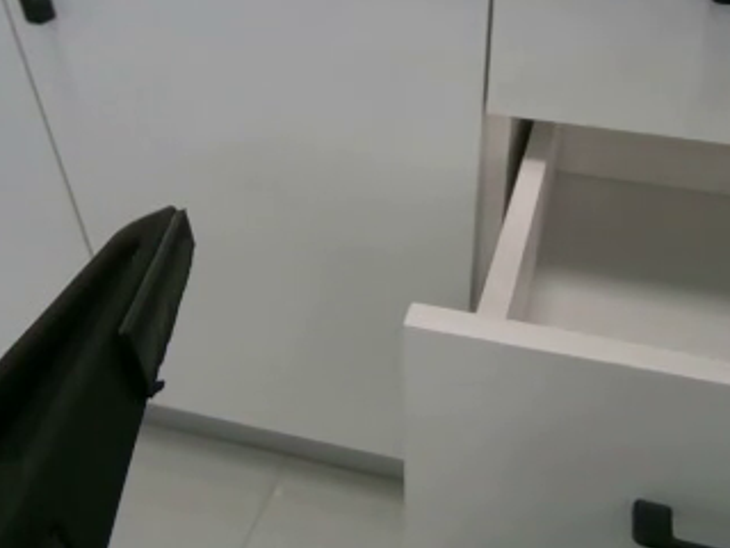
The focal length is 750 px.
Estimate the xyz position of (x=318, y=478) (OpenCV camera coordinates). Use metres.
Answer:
(-0.055, 0.243, 0.889)

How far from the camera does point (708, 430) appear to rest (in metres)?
0.346

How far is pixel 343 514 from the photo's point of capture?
2.805 ft

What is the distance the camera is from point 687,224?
27.16 inches

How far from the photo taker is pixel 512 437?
0.388 meters

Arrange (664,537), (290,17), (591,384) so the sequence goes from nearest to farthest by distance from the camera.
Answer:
(591,384)
(664,537)
(290,17)

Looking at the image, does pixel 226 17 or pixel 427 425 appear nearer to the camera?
pixel 427 425

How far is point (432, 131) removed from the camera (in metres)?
0.557

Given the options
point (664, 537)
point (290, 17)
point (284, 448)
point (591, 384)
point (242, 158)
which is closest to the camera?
point (591, 384)

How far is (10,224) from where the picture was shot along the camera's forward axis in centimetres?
76.4

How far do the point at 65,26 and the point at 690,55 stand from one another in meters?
0.464

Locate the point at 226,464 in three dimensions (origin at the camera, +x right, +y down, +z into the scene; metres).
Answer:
(-0.165, 0.231, 0.914)

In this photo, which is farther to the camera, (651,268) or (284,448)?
(284,448)

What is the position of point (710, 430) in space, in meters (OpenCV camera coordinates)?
(0.165, 0.075, 0.345)

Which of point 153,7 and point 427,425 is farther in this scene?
point 153,7

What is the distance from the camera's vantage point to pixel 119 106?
2.076ft

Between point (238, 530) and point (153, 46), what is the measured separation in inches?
21.10

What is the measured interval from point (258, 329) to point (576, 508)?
1.333ft

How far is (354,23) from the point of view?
526 millimetres

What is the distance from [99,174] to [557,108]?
40.7 cm

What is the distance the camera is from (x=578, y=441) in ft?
1.231

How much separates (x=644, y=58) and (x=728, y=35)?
0.171 ft

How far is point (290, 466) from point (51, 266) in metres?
0.351
